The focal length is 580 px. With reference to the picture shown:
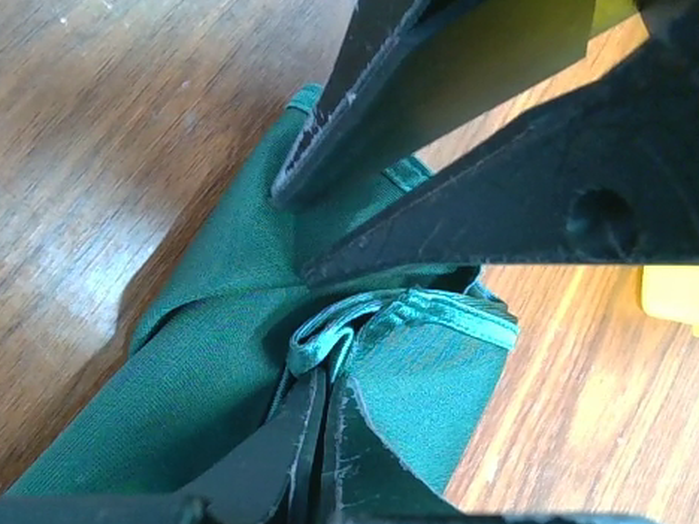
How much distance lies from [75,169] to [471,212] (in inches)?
3.33

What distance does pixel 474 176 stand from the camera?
73 mm

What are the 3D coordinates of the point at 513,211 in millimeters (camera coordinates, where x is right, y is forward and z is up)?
(19, 69, 6)

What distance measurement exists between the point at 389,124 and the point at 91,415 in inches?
3.22

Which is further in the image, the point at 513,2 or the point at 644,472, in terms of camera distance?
the point at 644,472

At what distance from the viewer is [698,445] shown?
12.17 inches

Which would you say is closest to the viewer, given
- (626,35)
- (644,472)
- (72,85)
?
(72,85)

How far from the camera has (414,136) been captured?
0.366 ft

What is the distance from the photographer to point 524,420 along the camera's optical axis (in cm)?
21.4

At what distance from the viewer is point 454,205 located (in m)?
0.08

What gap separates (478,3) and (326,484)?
6.6 cm

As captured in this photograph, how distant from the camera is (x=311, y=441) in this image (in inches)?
3.88

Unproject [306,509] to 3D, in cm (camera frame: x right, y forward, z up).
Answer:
(-0.6, 7.9, -3.5)

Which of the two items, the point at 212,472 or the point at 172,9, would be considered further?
the point at 172,9

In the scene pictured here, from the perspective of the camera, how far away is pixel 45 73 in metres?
0.12

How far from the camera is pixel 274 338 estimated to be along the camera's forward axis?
0.14 m

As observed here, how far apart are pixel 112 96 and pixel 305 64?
0.160ft

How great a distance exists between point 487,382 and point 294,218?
78mm

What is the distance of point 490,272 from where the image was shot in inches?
7.73

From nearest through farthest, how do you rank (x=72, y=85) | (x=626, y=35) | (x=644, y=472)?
(x=72, y=85)
(x=626, y=35)
(x=644, y=472)

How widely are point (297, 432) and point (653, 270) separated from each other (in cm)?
20.7

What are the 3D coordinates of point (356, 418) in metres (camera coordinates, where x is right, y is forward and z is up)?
(0.001, 0.110, -0.030)

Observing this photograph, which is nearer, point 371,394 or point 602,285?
point 371,394
